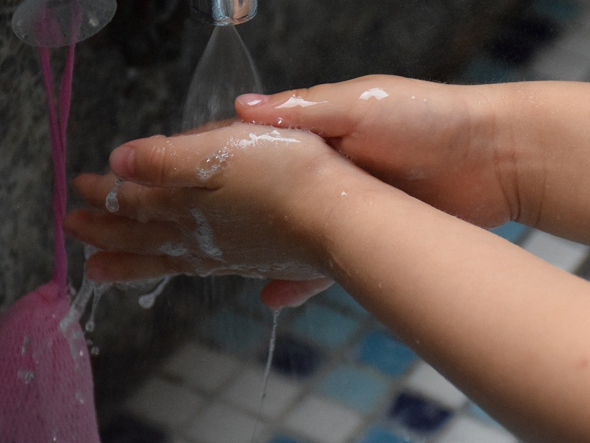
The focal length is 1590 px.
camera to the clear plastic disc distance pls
60.4 centimetres
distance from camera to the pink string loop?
63.3 centimetres
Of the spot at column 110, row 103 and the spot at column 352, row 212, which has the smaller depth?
The spot at column 352, row 212
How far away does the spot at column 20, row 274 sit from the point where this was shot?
72.2 centimetres
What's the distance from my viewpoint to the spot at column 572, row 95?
67.5 centimetres
